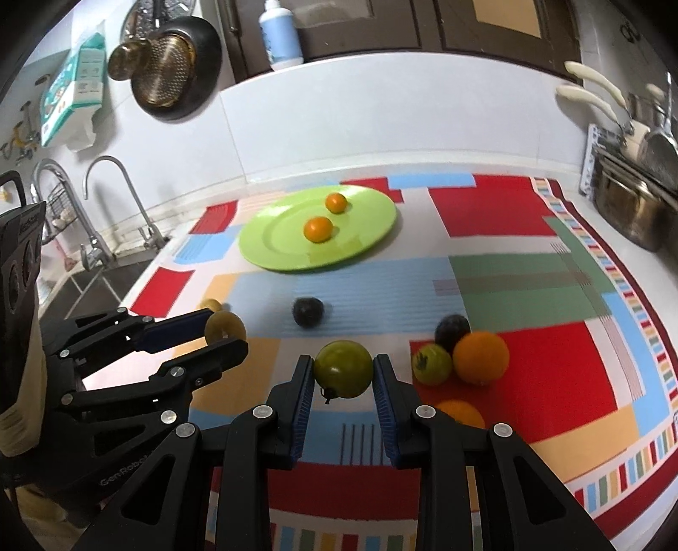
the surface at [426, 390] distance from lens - 16.7 cm.
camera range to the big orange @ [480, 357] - 14.4 cm.
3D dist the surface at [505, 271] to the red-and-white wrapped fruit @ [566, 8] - Not in view.
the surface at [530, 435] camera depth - 11.8 cm.
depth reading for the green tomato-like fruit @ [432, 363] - 15.9 cm.
